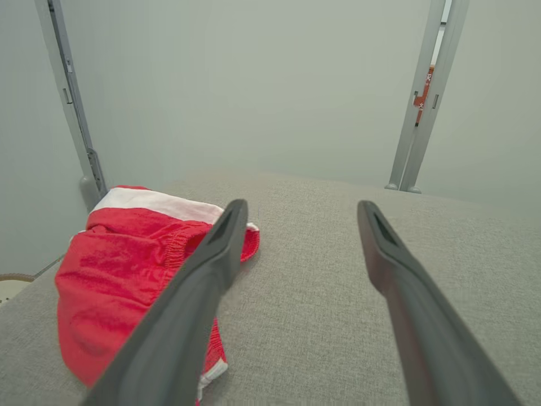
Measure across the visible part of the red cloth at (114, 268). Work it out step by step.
Physical size: about 15.2 cm
Opposite edges: (59, 342), (169, 196)
Apparent size = sqrt((169 - 59)^2 + (342 - 196)^2) = 183 px
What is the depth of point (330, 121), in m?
0.77
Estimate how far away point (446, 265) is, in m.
0.31
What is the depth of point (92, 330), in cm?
17.7
